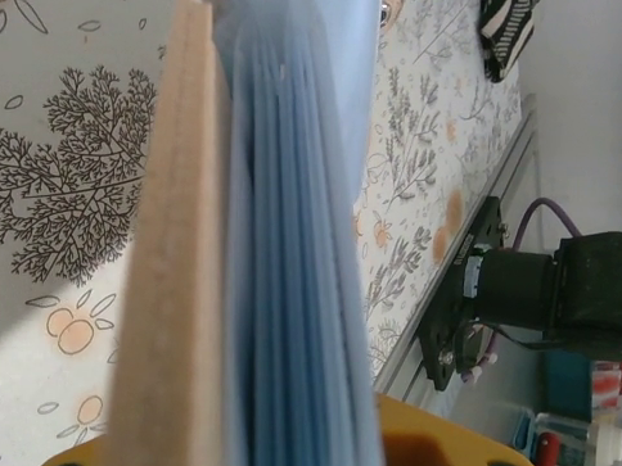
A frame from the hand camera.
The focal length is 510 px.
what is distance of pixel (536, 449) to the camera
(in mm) 715
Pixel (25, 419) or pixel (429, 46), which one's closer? pixel (25, 419)
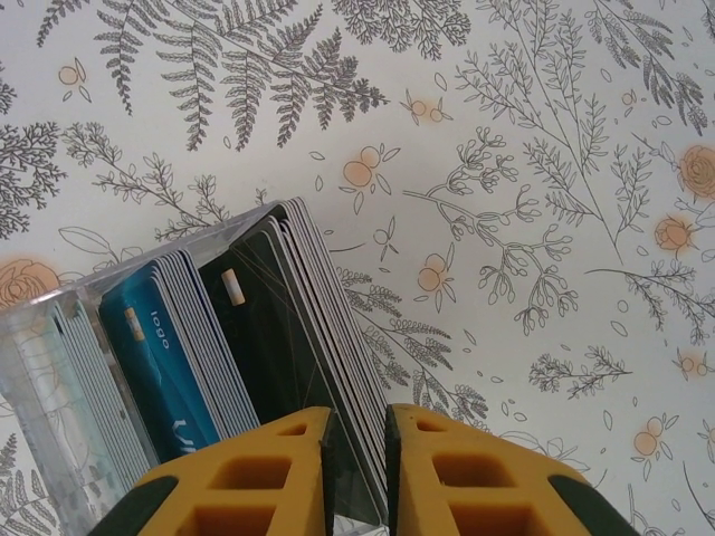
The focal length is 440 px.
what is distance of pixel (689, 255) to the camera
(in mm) 229
